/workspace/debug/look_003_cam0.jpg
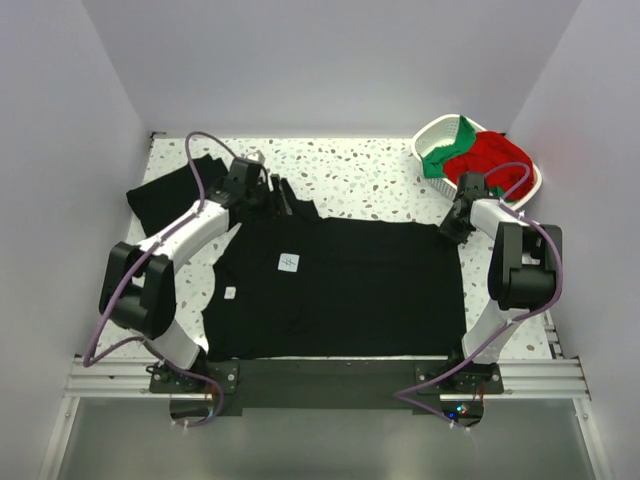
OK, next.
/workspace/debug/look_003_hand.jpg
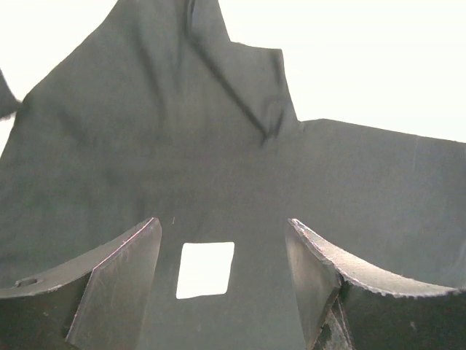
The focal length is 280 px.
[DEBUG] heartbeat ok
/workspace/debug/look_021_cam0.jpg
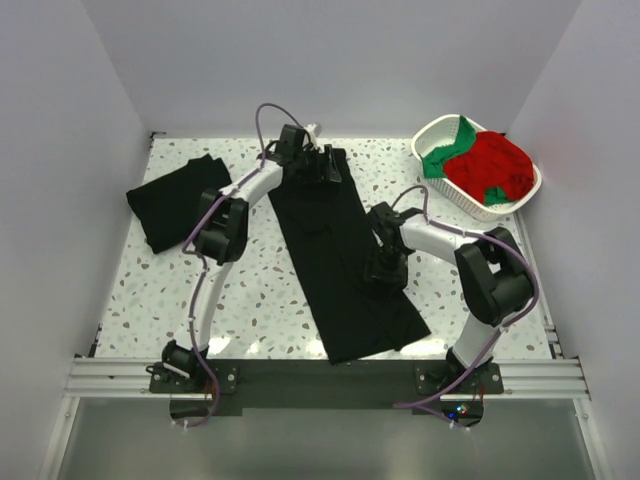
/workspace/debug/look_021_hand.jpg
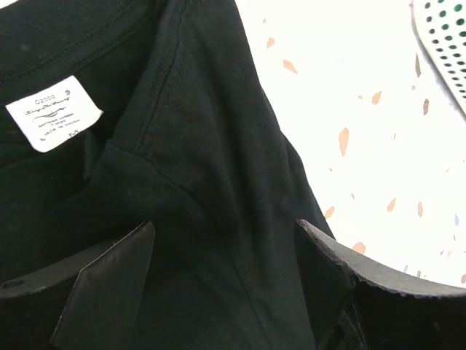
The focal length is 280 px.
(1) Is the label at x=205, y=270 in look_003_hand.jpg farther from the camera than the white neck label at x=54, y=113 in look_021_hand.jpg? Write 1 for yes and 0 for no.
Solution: 1
